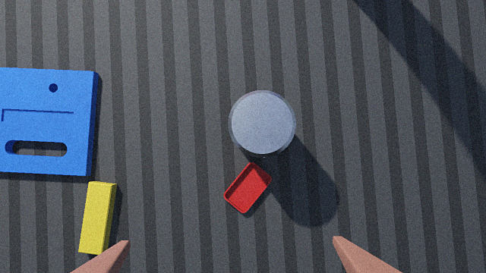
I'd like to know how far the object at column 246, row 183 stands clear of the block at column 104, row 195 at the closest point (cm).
Roughly 15.2 centimetres.
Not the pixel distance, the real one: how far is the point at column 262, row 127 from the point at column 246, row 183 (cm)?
Roughly 12.9 centimetres.
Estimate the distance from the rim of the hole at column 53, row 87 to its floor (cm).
Roughly 1.0 centimetres.
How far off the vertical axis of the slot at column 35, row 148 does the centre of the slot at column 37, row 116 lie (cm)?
Roughly 4.5 centimetres.
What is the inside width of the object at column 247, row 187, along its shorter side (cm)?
Roughly 3.6 centimetres.
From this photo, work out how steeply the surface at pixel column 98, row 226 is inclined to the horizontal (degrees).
Roughly 0°.
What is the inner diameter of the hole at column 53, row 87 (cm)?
Roughly 1.3 centimetres.
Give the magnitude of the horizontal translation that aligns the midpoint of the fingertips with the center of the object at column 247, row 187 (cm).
Roughly 0.6 centimetres.
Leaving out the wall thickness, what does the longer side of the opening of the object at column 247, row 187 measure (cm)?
Roughly 6.0 centimetres.
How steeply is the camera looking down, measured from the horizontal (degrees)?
Roughly 86°.
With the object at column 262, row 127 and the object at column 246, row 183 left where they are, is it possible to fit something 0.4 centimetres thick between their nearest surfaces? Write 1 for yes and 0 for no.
1
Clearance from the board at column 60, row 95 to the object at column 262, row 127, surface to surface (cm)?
Roughly 19.9 centimetres.
